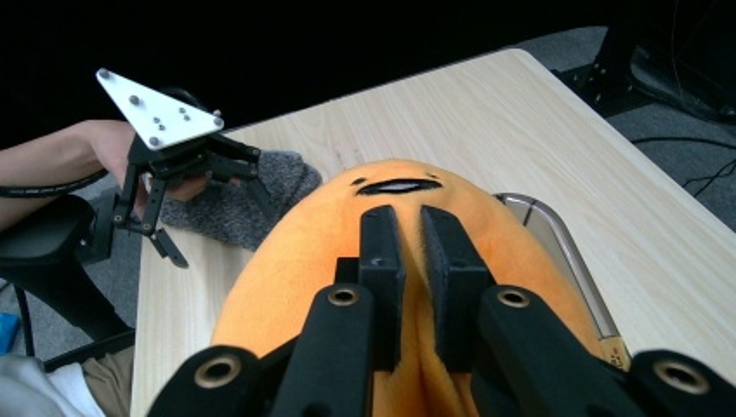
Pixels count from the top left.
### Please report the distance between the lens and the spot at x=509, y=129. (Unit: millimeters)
494 millimeters

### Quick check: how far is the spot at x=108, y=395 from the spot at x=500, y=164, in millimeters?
530 millimeters

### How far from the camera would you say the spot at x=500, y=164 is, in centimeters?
46.1 centimeters

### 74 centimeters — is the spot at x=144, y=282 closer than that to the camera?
yes

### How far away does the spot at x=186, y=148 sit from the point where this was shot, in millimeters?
344 millimeters

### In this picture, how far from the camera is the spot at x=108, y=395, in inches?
16.7 inches

